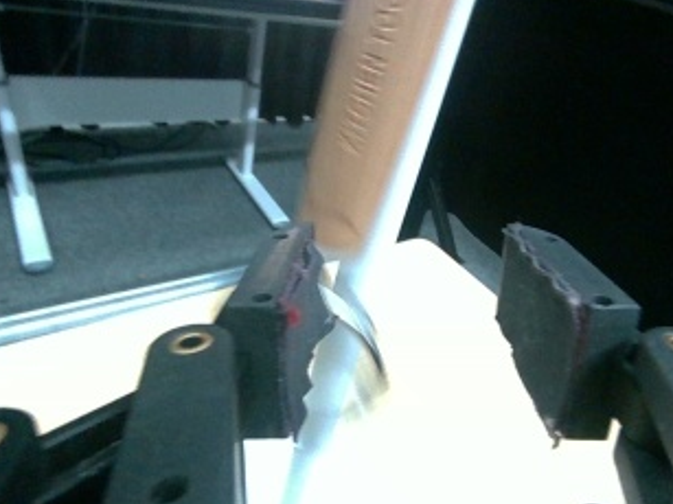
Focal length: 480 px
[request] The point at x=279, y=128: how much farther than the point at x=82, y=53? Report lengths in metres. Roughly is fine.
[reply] 0.8m
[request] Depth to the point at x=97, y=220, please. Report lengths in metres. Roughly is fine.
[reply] 1.6m
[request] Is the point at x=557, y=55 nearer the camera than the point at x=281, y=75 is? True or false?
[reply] True
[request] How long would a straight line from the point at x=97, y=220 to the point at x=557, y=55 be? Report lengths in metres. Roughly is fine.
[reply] 1.4m
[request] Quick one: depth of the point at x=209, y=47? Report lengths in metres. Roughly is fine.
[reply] 1.9m
